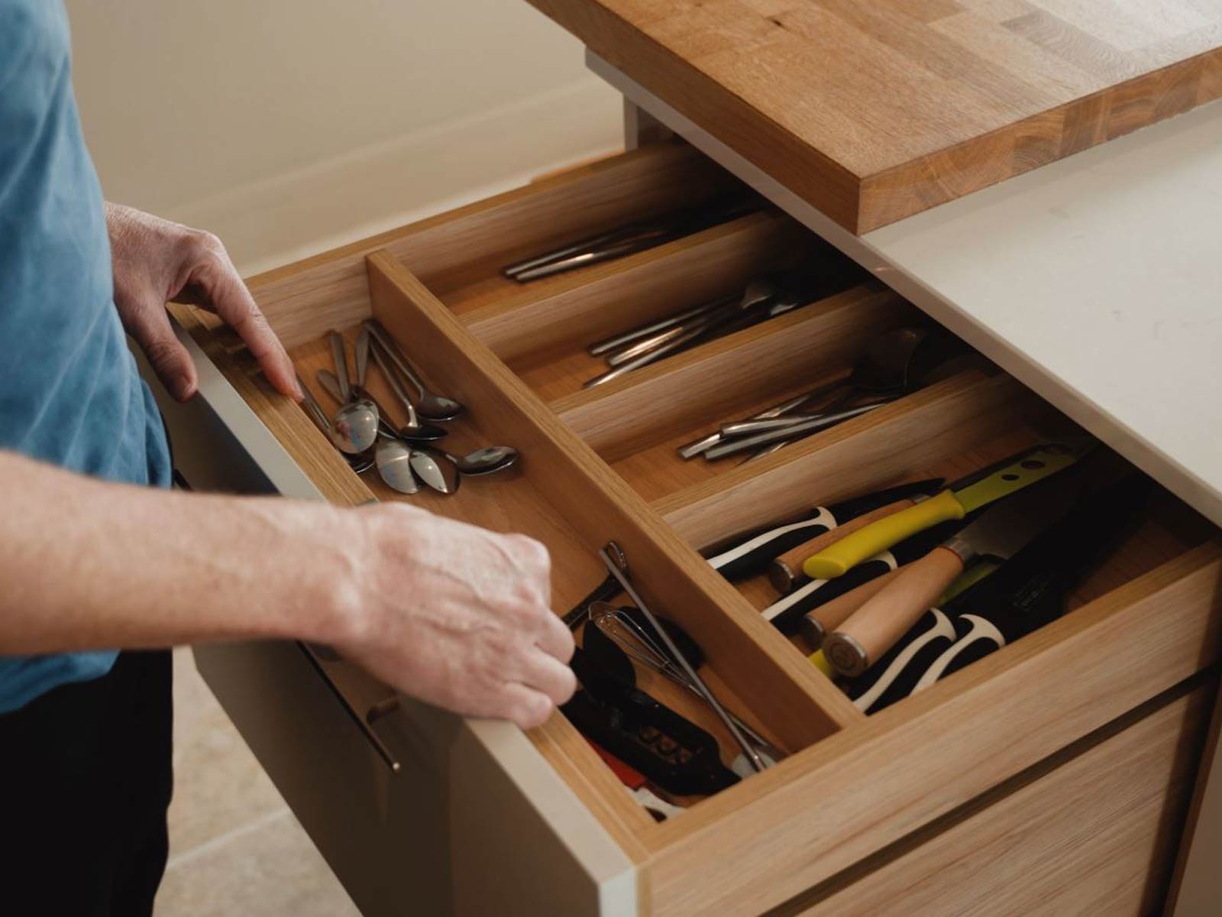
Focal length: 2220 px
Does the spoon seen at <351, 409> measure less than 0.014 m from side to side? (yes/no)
No.
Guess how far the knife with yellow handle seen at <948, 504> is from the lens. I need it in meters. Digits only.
1.4
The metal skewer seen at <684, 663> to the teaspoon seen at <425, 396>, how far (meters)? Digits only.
0.3
